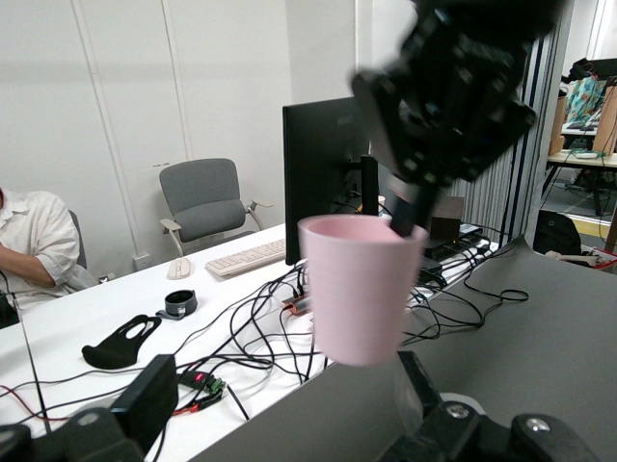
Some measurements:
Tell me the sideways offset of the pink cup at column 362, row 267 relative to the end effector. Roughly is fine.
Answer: 4 centimeters right
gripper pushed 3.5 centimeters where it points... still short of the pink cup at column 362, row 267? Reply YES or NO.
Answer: YES
